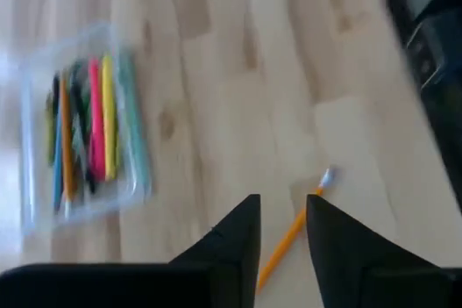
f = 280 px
- Measure the sideways offset of the pink pen at (96,137) from the jaws. Measure in inches.
= 7.5 left
- Need to align with the yellow pen at (108,105): what's my horizontal and vertical correction? Measure in inches.
= 7.1 left; 0.2 up
- With respect to the gripper, is the orange pencil at (65,108) located on the left or on the right?
= left
- Report the distance the orange pencil at (65,108) lies ahead of the fingertips along the gripper's heading. Measure in inches. Just the number.
= 9.2
- Compute the depth of the yellow pen at (108,105) in camera coordinates. Measure in inches. Just the number.
= 12.2
